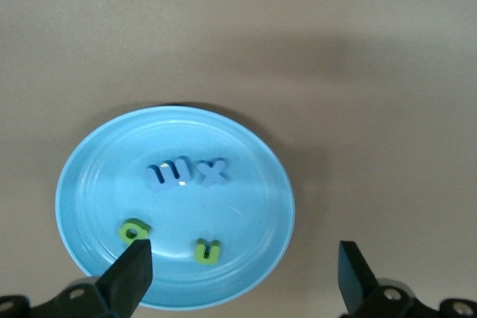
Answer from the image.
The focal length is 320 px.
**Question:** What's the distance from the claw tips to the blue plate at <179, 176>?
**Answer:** 0.137 metres

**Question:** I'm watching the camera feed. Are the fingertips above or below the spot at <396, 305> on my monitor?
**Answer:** above

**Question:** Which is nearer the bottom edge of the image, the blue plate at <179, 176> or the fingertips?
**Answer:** the fingertips

